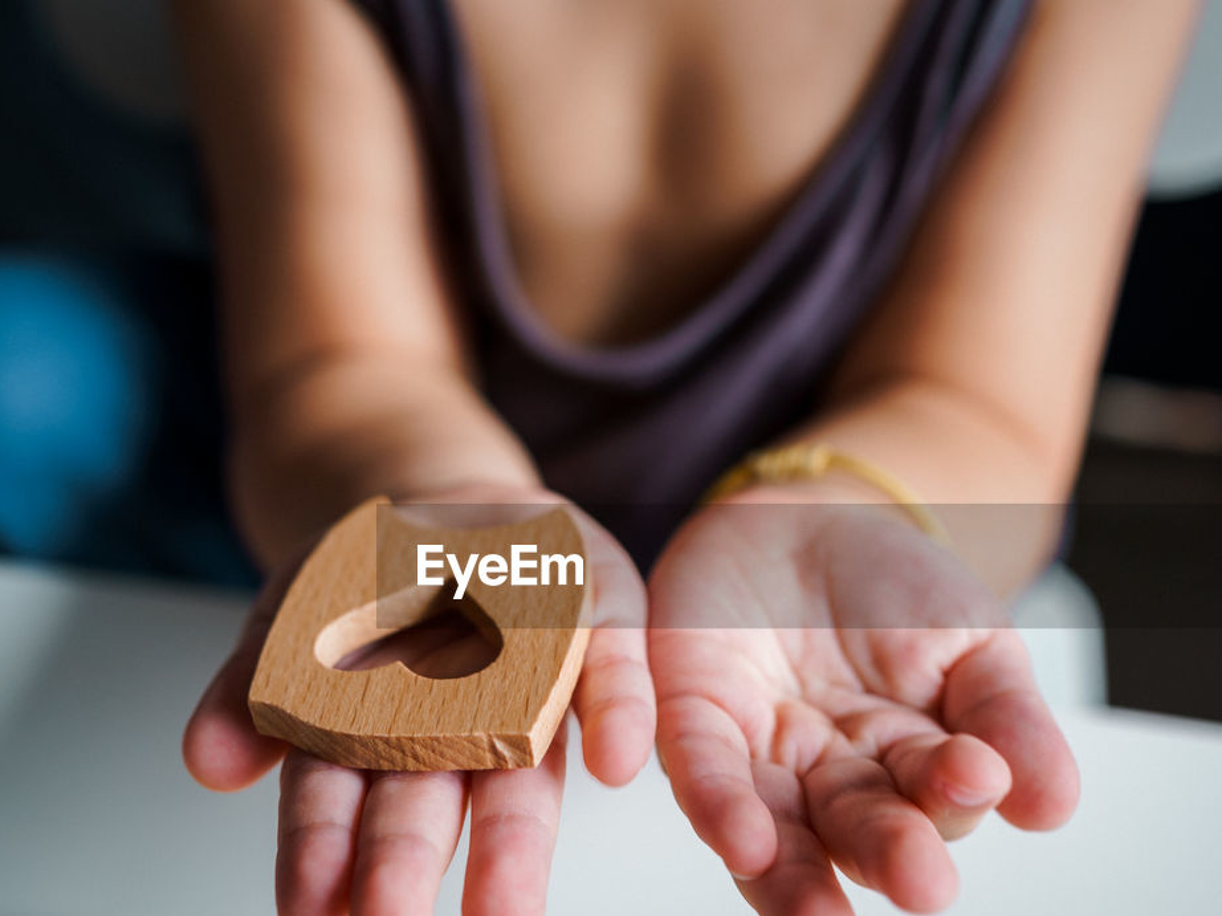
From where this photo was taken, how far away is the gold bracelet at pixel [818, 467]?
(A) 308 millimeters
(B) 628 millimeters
A
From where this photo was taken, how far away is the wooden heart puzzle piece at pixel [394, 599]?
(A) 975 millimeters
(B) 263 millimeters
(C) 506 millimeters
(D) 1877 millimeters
B
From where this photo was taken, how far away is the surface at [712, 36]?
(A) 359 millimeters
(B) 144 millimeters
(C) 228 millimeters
A
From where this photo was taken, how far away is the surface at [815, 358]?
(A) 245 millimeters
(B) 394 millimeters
B
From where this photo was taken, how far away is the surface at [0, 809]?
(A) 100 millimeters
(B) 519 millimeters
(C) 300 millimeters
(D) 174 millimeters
C
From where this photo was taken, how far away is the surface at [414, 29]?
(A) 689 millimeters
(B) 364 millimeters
B
